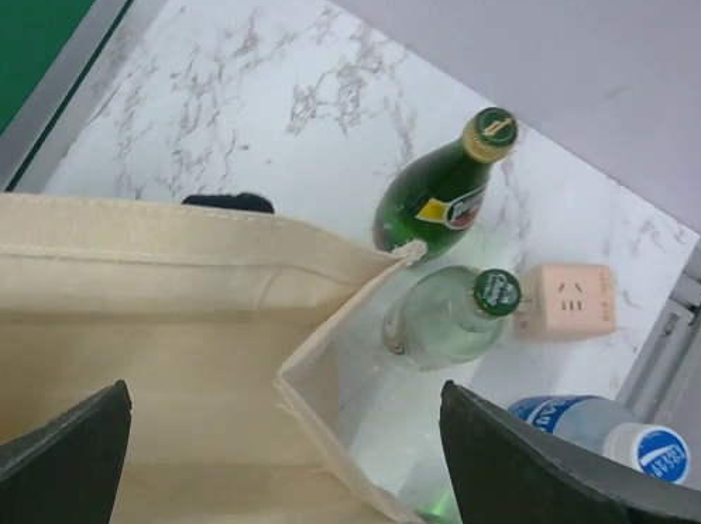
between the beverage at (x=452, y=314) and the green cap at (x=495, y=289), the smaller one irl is the green cap.
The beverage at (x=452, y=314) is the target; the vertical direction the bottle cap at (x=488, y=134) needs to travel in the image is down.
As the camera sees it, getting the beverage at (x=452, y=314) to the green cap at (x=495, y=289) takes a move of 0.016 metres to the right, 0.014 metres up and 0.030 metres back.
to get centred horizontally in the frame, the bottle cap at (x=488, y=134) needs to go left.
